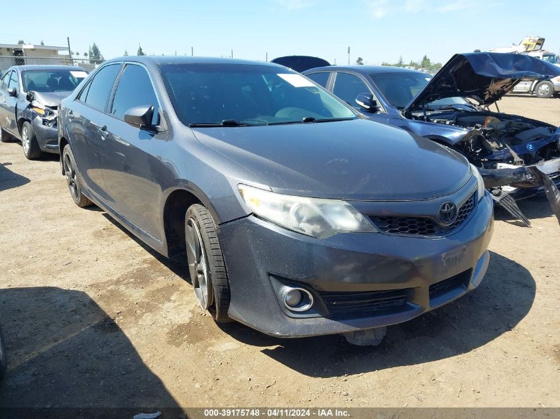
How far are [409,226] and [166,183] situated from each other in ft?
4.98

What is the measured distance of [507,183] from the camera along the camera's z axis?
4184 mm

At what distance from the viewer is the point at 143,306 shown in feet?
9.91

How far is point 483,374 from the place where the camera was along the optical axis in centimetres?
229

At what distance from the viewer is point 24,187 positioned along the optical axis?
609cm

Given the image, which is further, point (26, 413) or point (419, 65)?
point (419, 65)

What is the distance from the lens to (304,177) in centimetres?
228

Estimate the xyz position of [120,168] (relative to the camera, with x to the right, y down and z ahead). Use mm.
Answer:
(-1265, -325, 3480)

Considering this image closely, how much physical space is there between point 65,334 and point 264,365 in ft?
4.17

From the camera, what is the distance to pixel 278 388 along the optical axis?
223 centimetres

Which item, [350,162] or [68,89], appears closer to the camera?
[350,162]

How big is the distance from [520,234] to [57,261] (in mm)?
4274

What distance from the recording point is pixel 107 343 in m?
2.61

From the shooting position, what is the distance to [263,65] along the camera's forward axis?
12.7 feet

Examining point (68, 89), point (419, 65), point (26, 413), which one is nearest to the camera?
point (26, 413)

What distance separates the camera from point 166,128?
2.94 metres

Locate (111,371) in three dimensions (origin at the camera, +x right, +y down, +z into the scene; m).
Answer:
(-0.91, 0.87, 2.37)

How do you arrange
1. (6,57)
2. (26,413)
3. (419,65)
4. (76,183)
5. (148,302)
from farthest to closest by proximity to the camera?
(419,65) → (6,57) → (76,183) → (148,302) → (26,413)

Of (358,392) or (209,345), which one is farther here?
(209,345)

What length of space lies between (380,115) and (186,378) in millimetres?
4128

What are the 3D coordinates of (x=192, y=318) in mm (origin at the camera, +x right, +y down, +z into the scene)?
(-571, 713, 2867)

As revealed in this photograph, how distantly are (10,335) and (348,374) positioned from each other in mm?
2062

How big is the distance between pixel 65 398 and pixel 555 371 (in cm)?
251
